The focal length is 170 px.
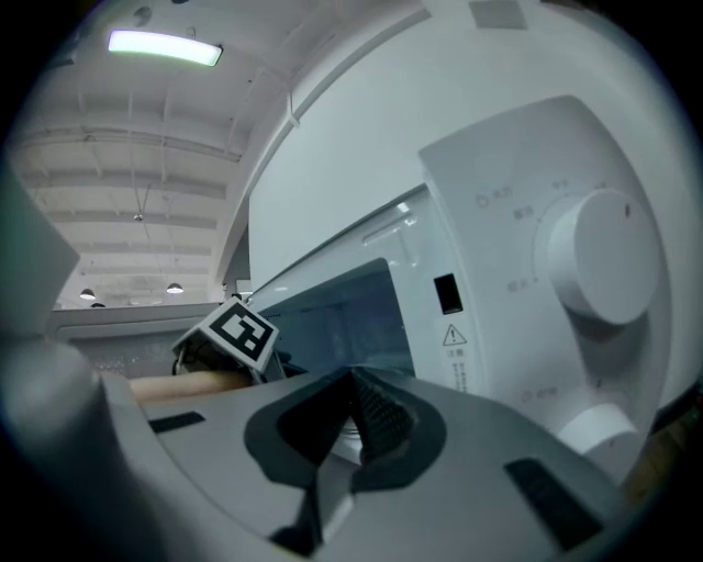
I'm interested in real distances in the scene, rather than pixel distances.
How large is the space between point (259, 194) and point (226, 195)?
7.237ft

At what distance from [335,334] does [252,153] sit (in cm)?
238.8

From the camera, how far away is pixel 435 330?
0.301 feet

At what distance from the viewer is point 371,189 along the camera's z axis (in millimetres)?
534

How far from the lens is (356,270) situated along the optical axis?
5.09 inches

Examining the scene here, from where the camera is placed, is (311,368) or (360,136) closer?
(311,368)

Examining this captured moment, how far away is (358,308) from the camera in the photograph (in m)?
0.441

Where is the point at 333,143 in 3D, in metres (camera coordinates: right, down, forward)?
(-0.097, -0.684, 0.669)

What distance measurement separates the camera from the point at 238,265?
10.979 feet

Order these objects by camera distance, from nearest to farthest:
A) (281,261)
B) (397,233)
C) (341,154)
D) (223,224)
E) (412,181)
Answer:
1. (397,233)
2. (412,181)
3. (341,154)
4. (281,261)
5. (223,224)

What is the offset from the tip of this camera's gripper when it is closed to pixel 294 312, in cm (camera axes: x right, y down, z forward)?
(-12.1, 1.2, 24.5)

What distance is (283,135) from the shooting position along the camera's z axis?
104.5cm

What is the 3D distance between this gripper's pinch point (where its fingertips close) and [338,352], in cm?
34.5

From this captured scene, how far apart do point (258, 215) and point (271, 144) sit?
640 mm

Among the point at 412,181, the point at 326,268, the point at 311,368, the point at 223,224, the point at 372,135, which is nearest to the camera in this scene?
the point at 326,268

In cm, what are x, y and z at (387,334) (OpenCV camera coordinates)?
(8.4, 12.7, 39.5)

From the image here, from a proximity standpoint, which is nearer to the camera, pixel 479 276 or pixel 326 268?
pixel 479 276

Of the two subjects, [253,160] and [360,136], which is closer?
[360,136]

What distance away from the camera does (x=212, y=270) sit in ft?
13.568

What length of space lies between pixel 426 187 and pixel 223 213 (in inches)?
154.93

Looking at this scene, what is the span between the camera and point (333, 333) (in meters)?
0.428

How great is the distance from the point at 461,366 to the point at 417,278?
0.059m

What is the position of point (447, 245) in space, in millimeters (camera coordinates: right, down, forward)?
(52, -21, 83)

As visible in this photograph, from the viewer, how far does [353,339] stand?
0.454 m

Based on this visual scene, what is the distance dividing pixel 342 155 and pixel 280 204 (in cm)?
57.5

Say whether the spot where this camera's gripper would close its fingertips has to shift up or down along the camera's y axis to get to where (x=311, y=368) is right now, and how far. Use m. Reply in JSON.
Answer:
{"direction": "down", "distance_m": 0.143}

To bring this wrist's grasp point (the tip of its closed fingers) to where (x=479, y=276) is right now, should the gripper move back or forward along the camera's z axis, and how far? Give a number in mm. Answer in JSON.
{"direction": "back", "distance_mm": 38}
